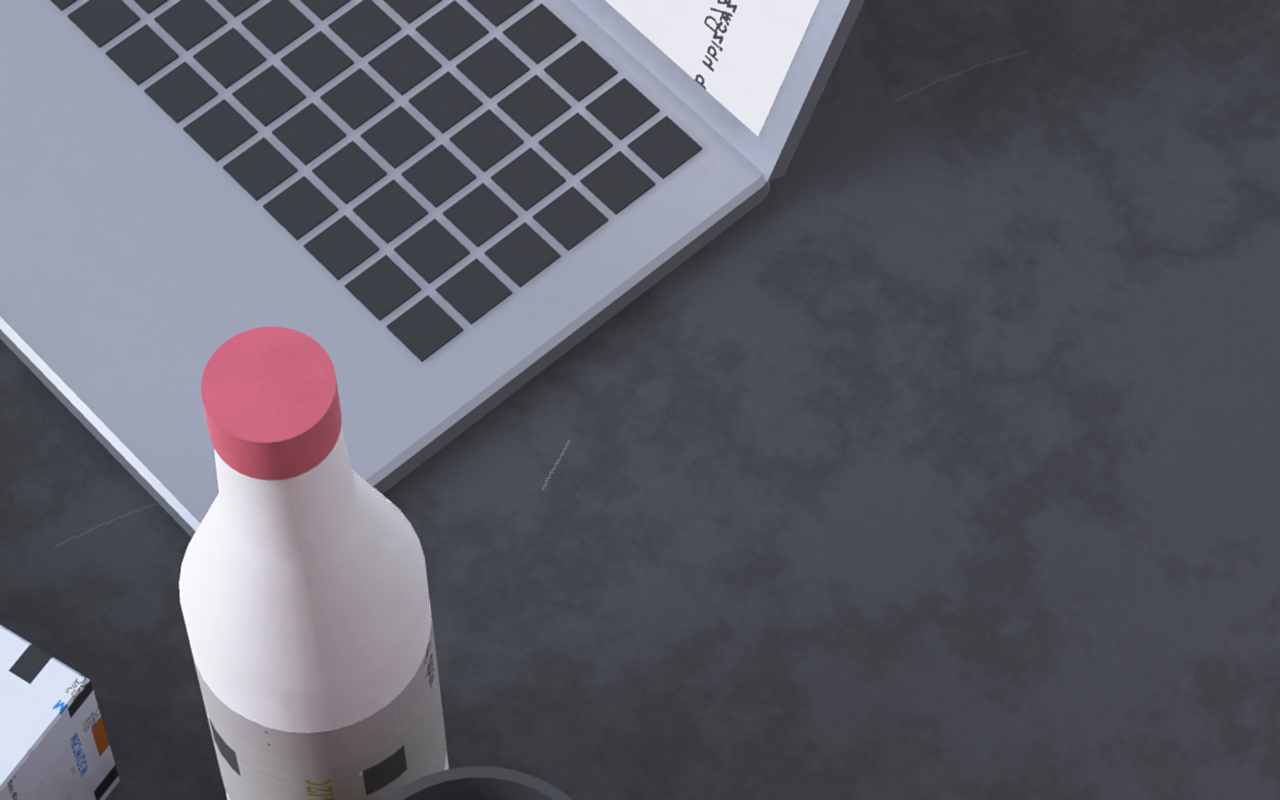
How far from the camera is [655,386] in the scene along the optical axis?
109.3 centimetres

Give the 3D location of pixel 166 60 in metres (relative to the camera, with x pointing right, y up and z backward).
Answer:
(-0.145, 0.104, -1.137)

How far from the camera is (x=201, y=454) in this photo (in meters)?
1.068

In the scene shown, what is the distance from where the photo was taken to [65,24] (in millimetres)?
1145

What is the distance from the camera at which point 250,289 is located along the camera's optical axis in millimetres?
1096

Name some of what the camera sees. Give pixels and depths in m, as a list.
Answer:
- bottle (305, 592): 0.869 m

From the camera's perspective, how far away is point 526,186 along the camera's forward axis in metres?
1.113

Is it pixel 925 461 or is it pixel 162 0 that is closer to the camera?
pixel 925 461

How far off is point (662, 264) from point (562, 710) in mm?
145

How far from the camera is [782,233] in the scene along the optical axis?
3.673 feet

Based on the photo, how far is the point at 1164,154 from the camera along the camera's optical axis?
3.719 ft

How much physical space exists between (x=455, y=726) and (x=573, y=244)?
15.5 centimetres

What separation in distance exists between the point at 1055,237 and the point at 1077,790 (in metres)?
0.182

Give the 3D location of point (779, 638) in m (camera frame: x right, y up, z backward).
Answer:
(0.039, -0.067, -1.050)

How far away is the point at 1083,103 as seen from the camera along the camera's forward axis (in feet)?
3.751

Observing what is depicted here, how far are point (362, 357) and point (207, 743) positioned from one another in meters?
0.125
